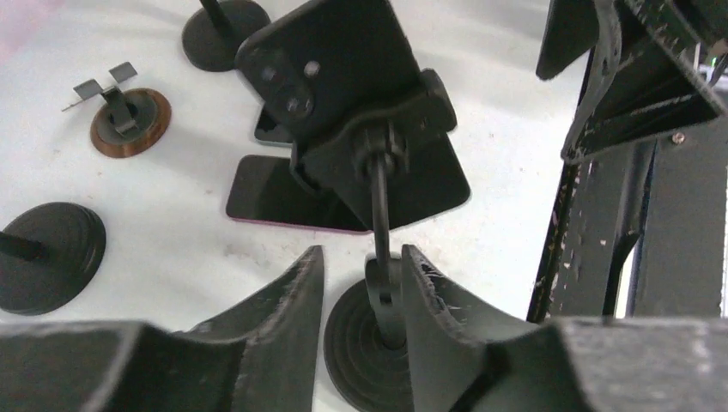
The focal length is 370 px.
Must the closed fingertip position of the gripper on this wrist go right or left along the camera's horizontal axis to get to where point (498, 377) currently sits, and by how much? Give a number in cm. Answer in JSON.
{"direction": "right", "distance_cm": 1.9}

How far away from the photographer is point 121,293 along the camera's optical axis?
34.4 cm

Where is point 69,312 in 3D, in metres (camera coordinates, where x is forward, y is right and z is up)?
(0.342, -0.278, -0.098)

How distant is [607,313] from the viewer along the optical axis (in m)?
0.292

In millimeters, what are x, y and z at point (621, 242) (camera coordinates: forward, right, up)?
(313, 217, -30)

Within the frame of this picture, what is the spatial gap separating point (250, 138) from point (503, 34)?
1.012 feet

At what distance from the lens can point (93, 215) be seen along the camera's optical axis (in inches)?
14.79

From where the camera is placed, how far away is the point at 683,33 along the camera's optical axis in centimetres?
15.2

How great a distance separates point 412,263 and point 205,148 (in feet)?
1.146

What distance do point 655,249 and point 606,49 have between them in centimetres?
20.7

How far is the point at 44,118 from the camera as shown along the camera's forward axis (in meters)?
0.445

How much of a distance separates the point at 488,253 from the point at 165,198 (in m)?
0.325

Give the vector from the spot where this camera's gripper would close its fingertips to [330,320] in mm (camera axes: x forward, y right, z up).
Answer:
(157, -27, -77)

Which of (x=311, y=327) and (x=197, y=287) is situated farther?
(x=197, y=287)

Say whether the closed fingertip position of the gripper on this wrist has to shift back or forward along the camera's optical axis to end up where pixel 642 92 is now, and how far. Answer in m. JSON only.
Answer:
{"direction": "forward", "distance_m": 0.044}

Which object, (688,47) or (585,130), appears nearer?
(688,47)

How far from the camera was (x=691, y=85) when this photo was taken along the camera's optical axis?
17.9 cm

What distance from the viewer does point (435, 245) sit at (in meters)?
0.331

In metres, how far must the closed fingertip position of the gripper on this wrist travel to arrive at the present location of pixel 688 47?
0.165

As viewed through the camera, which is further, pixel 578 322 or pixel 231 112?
pixel 231 112

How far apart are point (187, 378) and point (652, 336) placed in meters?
0.048

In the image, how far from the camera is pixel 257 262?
342mm

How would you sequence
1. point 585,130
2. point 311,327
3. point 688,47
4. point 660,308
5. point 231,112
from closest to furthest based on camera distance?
point 311,327 < point 688,47 < point 585,130 < point 660,308 < point 231,112

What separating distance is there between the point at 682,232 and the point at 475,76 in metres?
0.239

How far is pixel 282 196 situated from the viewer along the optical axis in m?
0.359

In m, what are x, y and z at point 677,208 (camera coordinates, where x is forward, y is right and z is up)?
(0.315, 0.268, -0.001)

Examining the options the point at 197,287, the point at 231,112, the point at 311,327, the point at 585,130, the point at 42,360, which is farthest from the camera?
the point at 231,112
